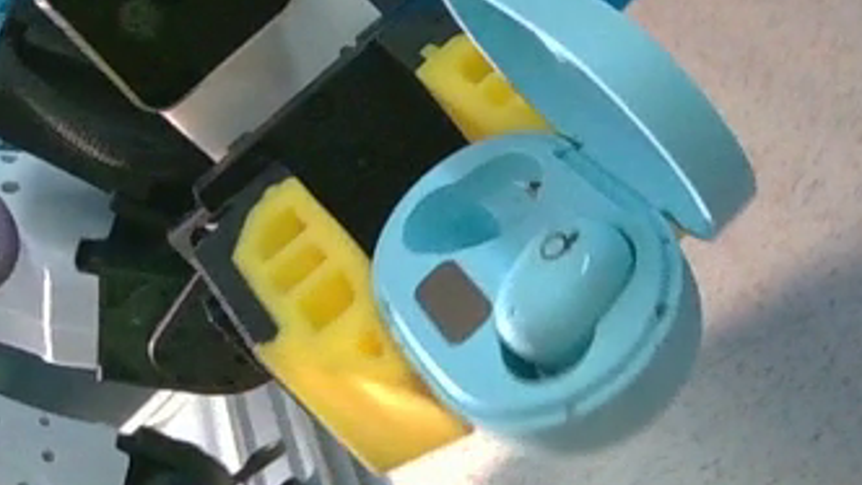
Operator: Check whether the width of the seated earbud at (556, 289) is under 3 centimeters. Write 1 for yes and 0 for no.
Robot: 1
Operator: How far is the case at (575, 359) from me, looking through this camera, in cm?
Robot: 13.2 centimeters
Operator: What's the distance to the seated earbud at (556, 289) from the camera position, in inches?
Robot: 5.3 inches
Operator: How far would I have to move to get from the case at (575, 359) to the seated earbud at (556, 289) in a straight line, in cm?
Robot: 0.9 centimeters
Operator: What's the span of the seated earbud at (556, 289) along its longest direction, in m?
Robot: 0.022 meters
